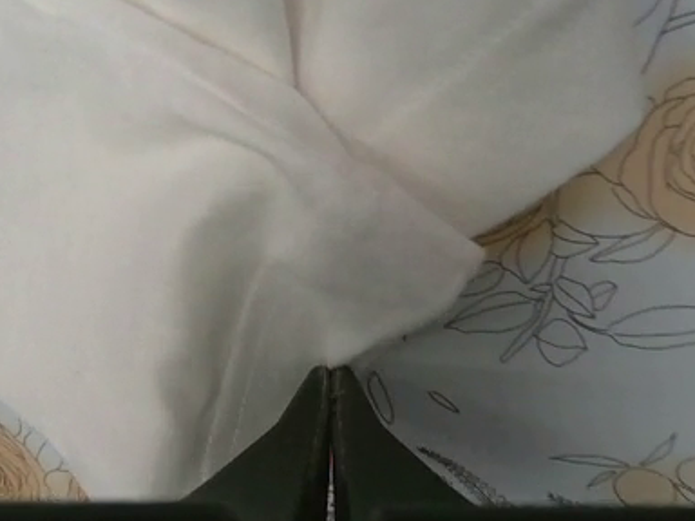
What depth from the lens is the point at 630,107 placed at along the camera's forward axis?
0.371 feet

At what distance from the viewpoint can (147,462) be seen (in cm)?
14.8

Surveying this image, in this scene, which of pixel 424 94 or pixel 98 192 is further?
pixel 98 192

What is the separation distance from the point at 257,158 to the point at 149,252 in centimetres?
3.0

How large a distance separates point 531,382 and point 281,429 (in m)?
0.056

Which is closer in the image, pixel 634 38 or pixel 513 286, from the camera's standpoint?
pixel 634 38

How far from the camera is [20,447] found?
198 millimetres

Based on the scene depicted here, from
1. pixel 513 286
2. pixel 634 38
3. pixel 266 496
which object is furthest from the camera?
pixel 513 286

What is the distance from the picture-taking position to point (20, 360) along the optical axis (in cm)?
15.7

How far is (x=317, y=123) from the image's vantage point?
12.6 cm

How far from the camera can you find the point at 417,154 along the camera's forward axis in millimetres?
124

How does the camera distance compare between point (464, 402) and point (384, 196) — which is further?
point (464, 402)

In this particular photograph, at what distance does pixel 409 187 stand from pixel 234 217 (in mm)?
32

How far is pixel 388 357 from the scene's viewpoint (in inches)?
5.77

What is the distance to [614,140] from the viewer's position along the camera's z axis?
0.115m

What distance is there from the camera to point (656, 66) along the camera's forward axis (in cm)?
11.1

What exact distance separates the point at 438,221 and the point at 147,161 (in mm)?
56

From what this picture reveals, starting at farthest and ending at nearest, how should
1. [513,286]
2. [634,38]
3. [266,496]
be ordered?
[513,286] → [634,38] → [266,496]

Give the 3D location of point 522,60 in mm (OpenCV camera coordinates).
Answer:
(28, -32, 115)

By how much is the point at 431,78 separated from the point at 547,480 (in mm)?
84

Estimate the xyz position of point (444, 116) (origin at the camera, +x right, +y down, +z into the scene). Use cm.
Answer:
(1.6, -2.4, 12.1)

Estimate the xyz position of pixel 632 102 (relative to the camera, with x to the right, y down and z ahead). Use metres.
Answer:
(0.045, -0.025, 0.113)
